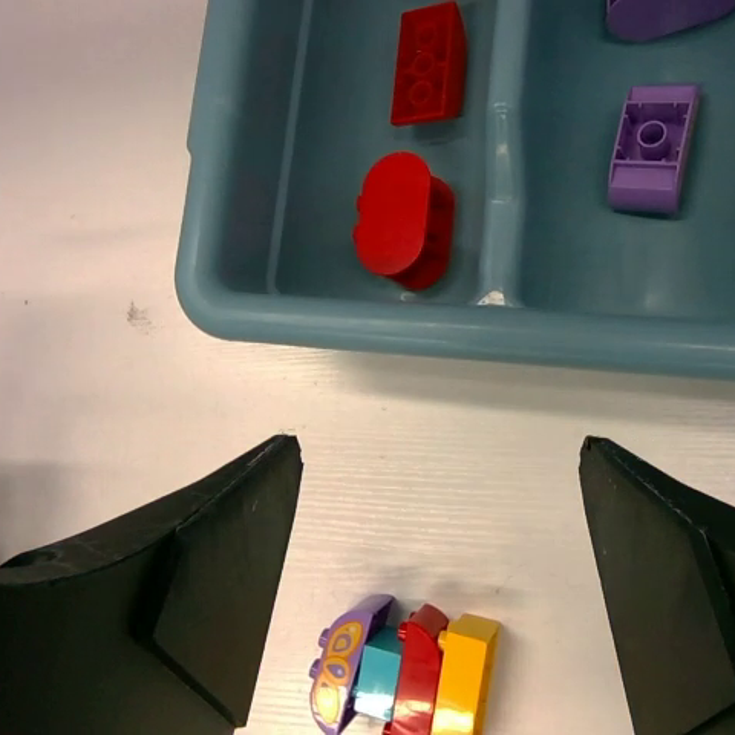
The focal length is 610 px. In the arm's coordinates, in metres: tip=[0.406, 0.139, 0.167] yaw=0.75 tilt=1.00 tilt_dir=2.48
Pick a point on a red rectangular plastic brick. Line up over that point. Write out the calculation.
Red rectangular plastic brick: pixel (431, 68)
Spot straight below the gripper: (520, 445)
Offset right in the picture ≈ -0.039 m
Offset up in the picture ≈ 0.193 m
Picture right, in the arm's axes = (cos(yaw), sin(yaw)) = (cos(0.75), sin(0.75)) = (0.732, 0.682)
Picture up, in the arm's axes = (-sin(yaw), cos(yaw)) = (-0.682, 0.732)
Move = offset right × picture right + offset up × picture up = -0.039 × (0.732, 0.682) + 0.193 × (-0.682, 0.732) = (-0.160, 0.115) m
Goal = tip + move = (0.406, 0.139) + (-0.160, 0.115) = (0.246, 0.254) m
Distance to move = √((-0.160)² + 0.115²) = 0.197 m
Already lined up (within 0.02 m)? 0.197 ≥ 0.02, so no
